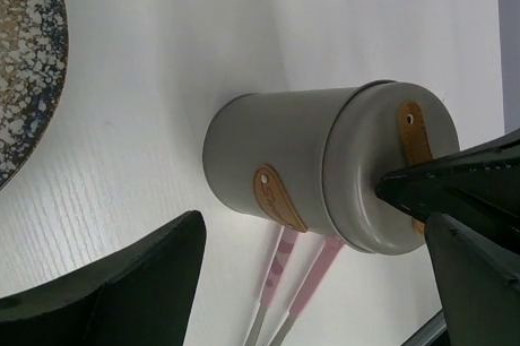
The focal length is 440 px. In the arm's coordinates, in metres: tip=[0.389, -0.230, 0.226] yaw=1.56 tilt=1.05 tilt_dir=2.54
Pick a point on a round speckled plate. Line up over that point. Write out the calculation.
Round speckled plate: at (14, 34)
Spot straight below the gripper: (104, 178)
Offset right in the picture: about -0.052 m
Offset up in the picture: about 0.087 m
Picture right, in the arm's axes = (cos(yaw), sin(yaw)) = (cos(1.56), sin(1.56)) = (0.011, 1.000)
Picture up, in the arm's axes = (-sin(yaw), cos(yaw)) = (-1.000, 0.011)
Move = offset right * picture right + offset up * picture up = -0.052 * (0.011, 1.000) + 0.087 * (-1.000, 0.011) = (-0.088, -0.051) m
Target = tip + move = (0.389, -0.230) + (-0.088, -0.051) = (0.301, -0.281) m
Length of the move = sqrt((-0.088)^2 + (-0.051)^2) = 0.102 m
Lined up before moving (within 0.02 m)? 0.102 >= 0.02, so no
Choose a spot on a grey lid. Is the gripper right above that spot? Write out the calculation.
Grey lid: at (363, 149)
Spot straight below the gripper: (104, 178)
Offset right in the picture: about 0.084 m
Offset up in the picture: about 0.024 m
Picture right, in the arm's axes = (cos(yaw), sin(yaw)) = (cos(1.56), sin(1.56)) = (0.011, 1.000)
Picture up, in the arm's axes = (-sin(yaw), cos(yaw)) = (-1.000, 0.011)
Move = offset right * picture right + offset up * picture up = 0.084 * (0.011, 1.000) + 0.024 * (-1.000, 0.011) = (-0.023, 0.084) m
Target = tip + move = (0.389, -0.230) + (-0.023, 0.084) = (0.366, -0.146) m
Length of the move = sqrt((-0.023)^2 + 0.084^2) = 0.087 m
Lined up (within 0.02 m)? 0.087 >= 0.02, so no
